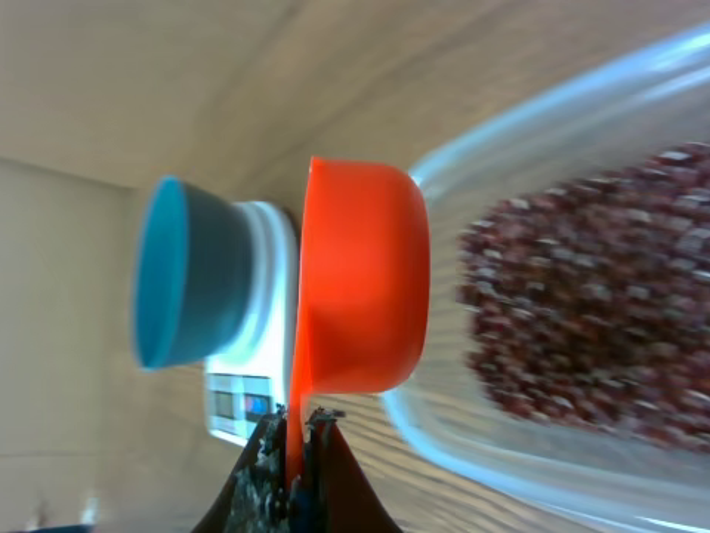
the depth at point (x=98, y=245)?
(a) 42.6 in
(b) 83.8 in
(a)
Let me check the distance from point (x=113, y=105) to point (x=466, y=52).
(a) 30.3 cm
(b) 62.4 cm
(b)
